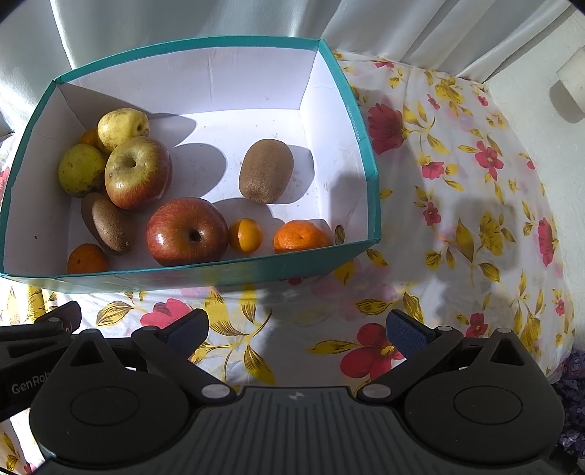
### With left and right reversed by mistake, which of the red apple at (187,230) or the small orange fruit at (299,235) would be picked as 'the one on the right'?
the red apple

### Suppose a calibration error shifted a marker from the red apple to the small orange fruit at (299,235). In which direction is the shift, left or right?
right

